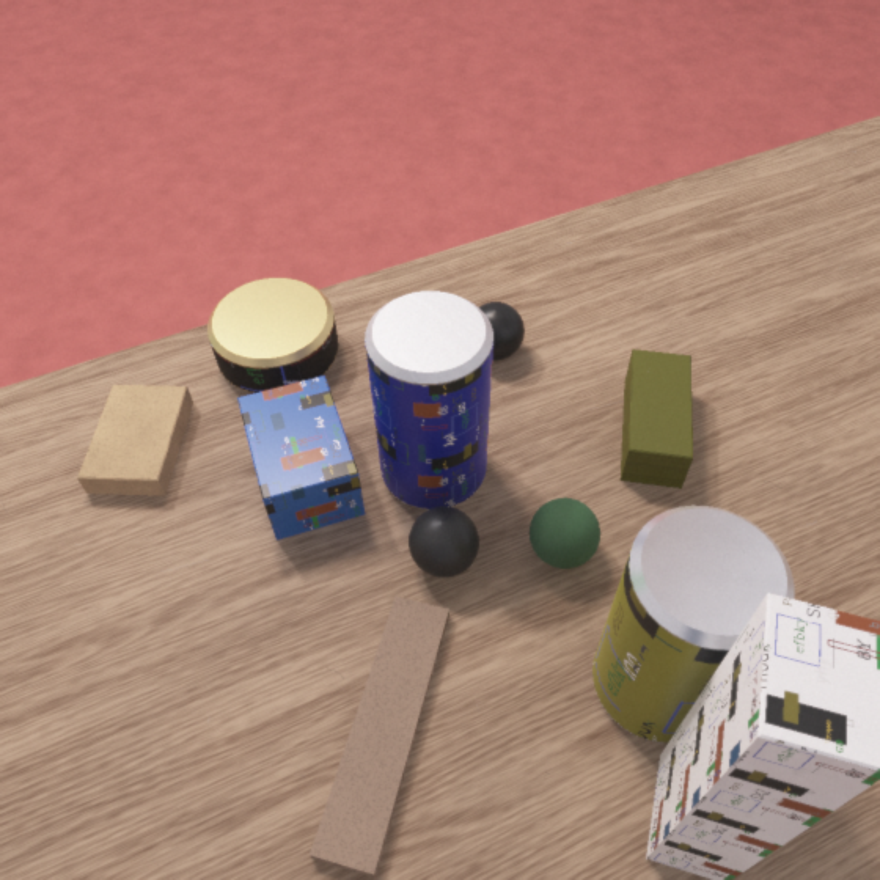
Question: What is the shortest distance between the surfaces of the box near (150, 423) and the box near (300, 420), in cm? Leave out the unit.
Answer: 4

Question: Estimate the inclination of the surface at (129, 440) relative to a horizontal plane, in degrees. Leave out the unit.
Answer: 0

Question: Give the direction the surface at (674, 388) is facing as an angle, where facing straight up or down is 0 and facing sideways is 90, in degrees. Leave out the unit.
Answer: 0

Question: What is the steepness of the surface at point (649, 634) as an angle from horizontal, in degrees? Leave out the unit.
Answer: 90

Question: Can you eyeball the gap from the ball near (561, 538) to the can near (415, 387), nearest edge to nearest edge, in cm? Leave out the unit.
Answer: 4

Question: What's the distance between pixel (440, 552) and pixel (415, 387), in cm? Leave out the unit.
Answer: 9

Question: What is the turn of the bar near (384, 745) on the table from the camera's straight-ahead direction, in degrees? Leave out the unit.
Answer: 16

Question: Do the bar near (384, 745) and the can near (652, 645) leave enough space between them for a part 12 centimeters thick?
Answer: No

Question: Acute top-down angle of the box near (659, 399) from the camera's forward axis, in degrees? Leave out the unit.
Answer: 11

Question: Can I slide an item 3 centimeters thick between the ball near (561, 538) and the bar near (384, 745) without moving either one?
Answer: Yes

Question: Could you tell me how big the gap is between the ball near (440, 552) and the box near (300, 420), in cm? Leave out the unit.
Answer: 4

